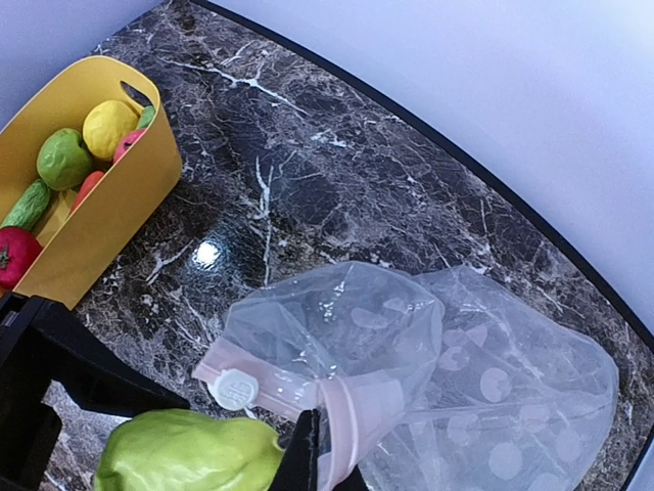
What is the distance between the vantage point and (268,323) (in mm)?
330

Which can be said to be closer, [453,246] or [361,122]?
[453,246]

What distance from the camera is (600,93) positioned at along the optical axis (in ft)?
0.751

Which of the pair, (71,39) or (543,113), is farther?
(71,39)

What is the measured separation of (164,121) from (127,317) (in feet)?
0.687

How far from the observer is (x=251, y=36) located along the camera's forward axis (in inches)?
19.05

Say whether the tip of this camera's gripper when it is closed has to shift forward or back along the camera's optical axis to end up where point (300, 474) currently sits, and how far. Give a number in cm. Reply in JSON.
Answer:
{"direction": "back", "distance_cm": 3.1}

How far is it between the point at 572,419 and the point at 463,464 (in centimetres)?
14.9

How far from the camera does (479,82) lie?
1.083 feet

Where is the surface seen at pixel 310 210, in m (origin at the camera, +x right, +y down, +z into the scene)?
(-0.008, -0.039, 0.379)

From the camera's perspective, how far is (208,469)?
0.091 m

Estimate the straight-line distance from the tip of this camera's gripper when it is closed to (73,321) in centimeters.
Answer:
11.4

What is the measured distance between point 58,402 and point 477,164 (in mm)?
587

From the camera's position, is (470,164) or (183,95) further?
(183,95)

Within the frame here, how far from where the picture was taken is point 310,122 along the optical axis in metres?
0.420

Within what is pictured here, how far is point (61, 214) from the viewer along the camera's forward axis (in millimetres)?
375

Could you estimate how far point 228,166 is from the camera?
399 millimetres

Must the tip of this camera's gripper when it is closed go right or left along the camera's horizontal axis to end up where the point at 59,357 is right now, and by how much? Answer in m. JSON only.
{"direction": "left", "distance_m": 0.115}

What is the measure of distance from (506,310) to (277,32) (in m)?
0.525

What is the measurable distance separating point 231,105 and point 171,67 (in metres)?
0.150

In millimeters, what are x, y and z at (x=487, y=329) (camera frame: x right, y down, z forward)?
(175, 86, 324)

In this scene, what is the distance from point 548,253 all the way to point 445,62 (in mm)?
255

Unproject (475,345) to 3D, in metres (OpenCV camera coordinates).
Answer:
(0.159, 0.100, 0.319)

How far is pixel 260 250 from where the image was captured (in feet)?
1.193

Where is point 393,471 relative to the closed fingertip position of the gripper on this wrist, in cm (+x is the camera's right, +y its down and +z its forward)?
(7.0, 15.6, 18.0)

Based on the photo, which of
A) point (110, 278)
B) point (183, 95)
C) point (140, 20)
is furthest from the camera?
point (140, 20)

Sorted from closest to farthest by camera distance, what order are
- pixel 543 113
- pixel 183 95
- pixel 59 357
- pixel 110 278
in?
pixel 59 357, pixel 543 113, pixel 110 278, pixel 183 95
